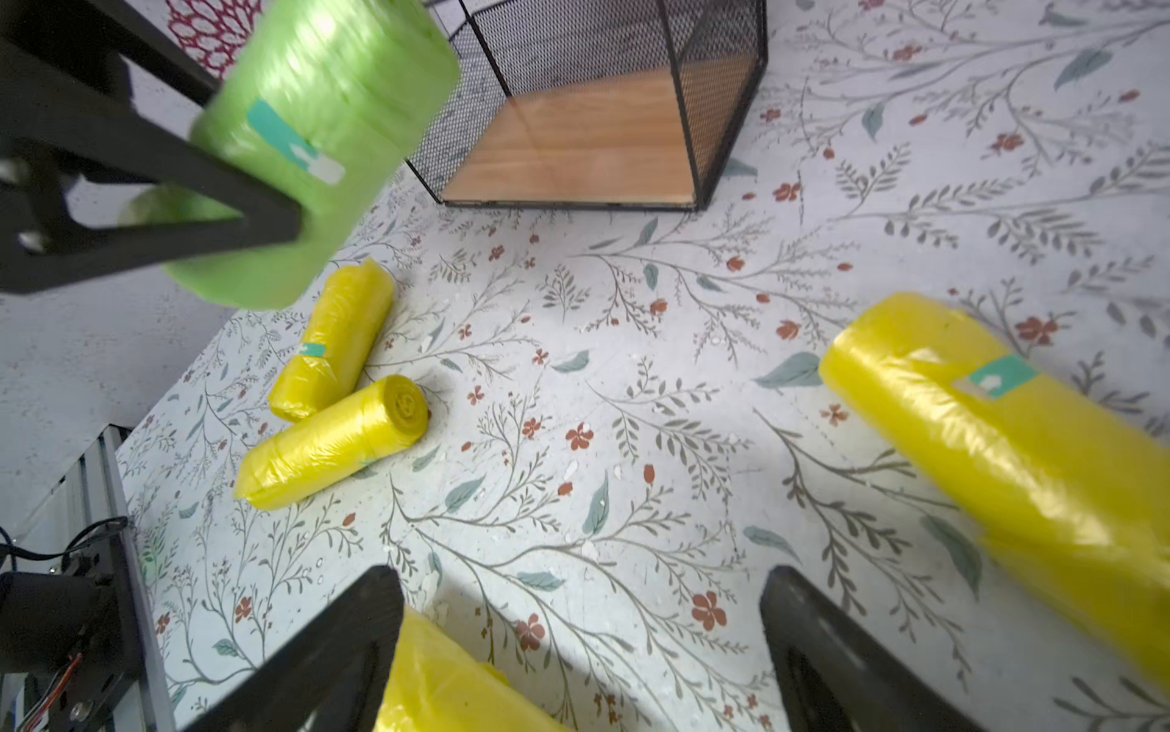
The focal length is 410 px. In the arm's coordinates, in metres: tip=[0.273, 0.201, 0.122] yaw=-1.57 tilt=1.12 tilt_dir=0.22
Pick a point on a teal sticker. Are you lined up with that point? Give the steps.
Teal sticker: pixel (1005, 374)
Where the gripper would land if lowered vertically: (687, 627)
Error right in the image ≈ 0.126 m
Error up in the image ≈ 0.063 m
Image right, in the arm's axes = (cos(yaw), sin(yaw)) = (cos(-1.57), sin(-1.57)) = (0.001, -1.000)
Image up, in the arm's axes = (-sin(yaw), cos(yaw)) = (1.000, 0.001)
Move = error right × image right + error up × image up = 0.126 × (0.001, -1.000) + 0.063 × (1.000, 0.001) = (0.063, -0.126) m
Goal = tip + move = (0.273, 0.201) + (0.063, -0.126) = (0.336, 0.075) m
Distance to move = √(0.063² + (-0.126)²) = 0.141 m
Lined up (within 0.02 m)? 0.141 ≥ 0.02, so no
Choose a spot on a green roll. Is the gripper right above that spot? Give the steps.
Green roll: pixel (331, 97)
Where the gripper would land if lowered vertically: (687, 627)
Error right in the image ≈ -0.064 m
Error up in the image ≈ 0.135 m
Image right, in the arm's axes = (cos(yaw), sin(yaw)) = (cos(-1.57), sin(-1.57)) = (0.001, -1.000)
Image up, in the arm's axes = (-sin(yaw), cos(yaw)) = (1.000, 0.001)
Move = error right × image right + error up × image up = -0.064 × (0.001, -1.000) + 0.135 × (1.000, 0.001) = (0.135, 0.064) m
Goal = tip + move = (0.273, 0.201) + (0.135, 0.064) = (0.408, 0.265) m
Distance to move = √(0.135² + 0.064²) = 0.149 m
Lined up (within 0.02 m)? 0.149 ≥ 0.02, so no
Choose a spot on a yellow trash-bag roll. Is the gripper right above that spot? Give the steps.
Yellow trash-bag roll: pixel (319, 377)
Where the gripper would land if lowered vertically: (687, 627)
Error right in the image ≈ -0.257 m
Error up in the image ≈ 0.158 m
Image right, in the arm's axes = (cos(yaw), sin(yaw)) = (cos(-1.57), sin(-1.57)) = (0.001, -1.000)
Image up, in the arm's axes = (-sin(yaw), cos(yaw)) = (1.000, 0.001)
Move = error right × image right + error up × image up = -0.257 × (0.001, -1.000) + 0.158 × (1.000, 0.001) = (0.158, 0.257) m
Goal = tip + move = (0.273, 0.201) + (0.158, 0.257) = (0.431, 0.458) m
Distance to move = √(0.158² + 0.257²) = 0.302 m
Lined up (within 0.02 m)? 0.302 ≥ 0.02, so no
